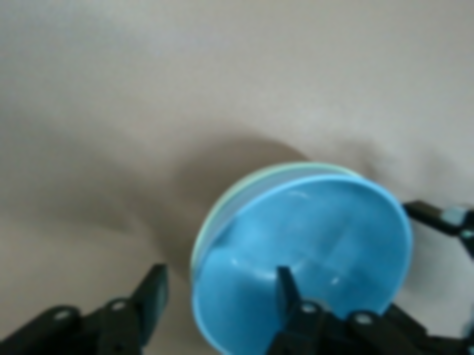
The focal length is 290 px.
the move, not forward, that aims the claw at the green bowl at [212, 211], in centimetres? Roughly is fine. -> Left by 0 cm / up by 4 cm.
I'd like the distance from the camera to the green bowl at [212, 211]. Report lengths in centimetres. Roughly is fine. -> Around 16 cm.
